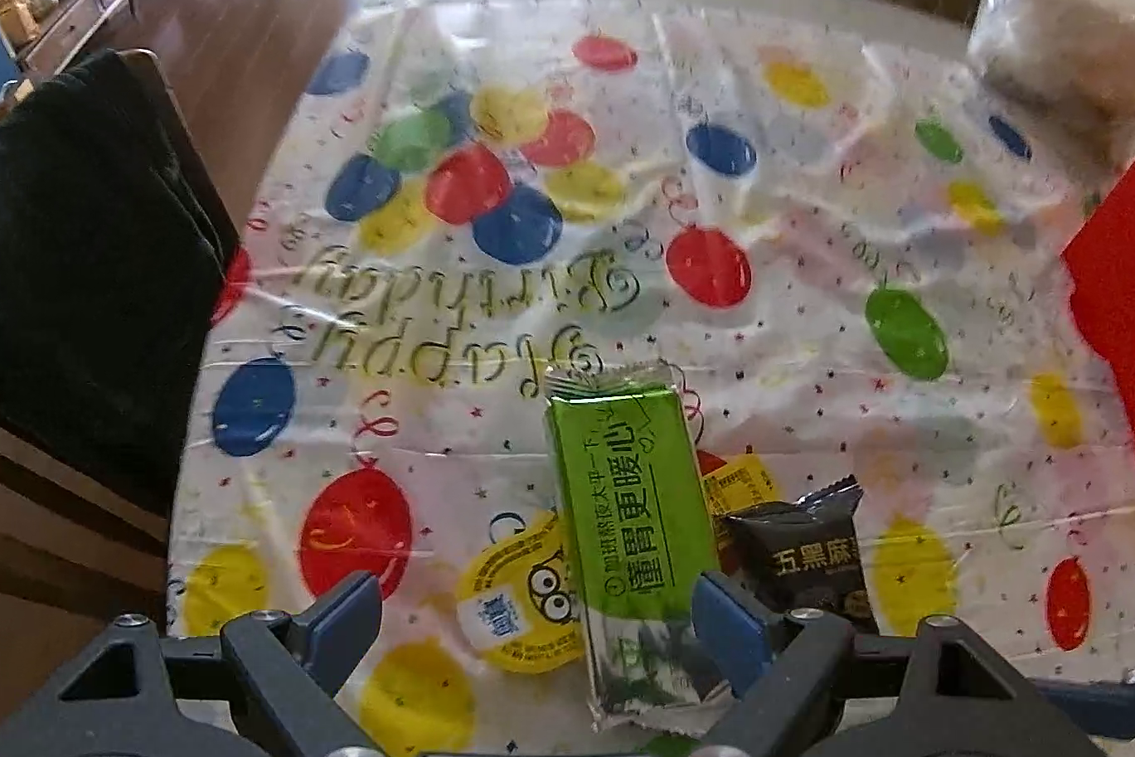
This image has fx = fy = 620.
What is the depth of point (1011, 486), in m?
0.226
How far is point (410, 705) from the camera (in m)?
0.195
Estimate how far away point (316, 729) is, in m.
0.066
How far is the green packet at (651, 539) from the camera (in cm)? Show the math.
Real span ≈ 4.6 cm
Edges: (569, 553), (713, 529)
Apparent span = √((713 − 569)² + (553 − 529)²) = 146 px
Distance from the camera = focal length × real span ÷ apparent span = 620 × 4.6 ÷ 146 = 19.5 cm
